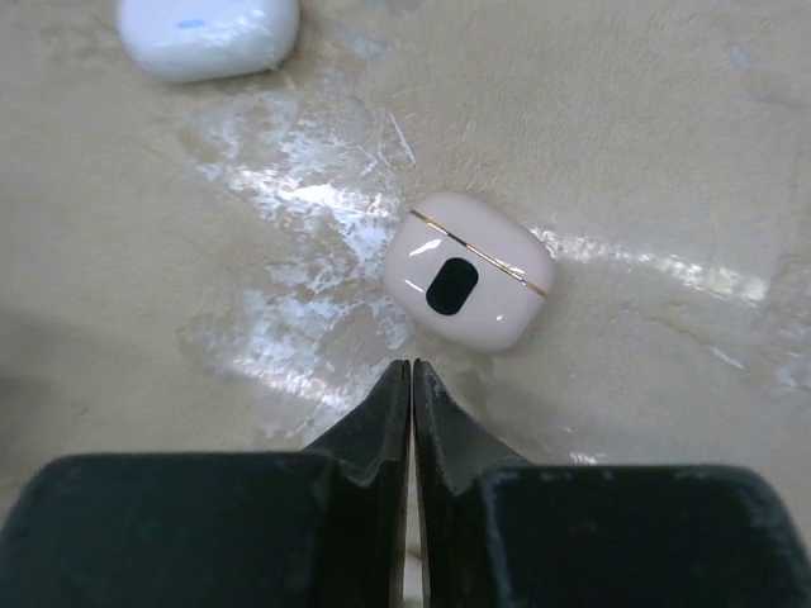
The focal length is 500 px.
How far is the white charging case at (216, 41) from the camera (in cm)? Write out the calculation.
Real span ≈ 6.2 cm
Edge pixels: (123, 41), (294, 41)
Span in pixels = 294 - 123 = 171 px
Distance from the camera = focal length · real span / span in pixels = 500 · 6.2 / 171 = 18.1 cm
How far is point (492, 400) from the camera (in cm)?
18.0
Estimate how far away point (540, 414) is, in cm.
17.7
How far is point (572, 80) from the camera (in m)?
0.171
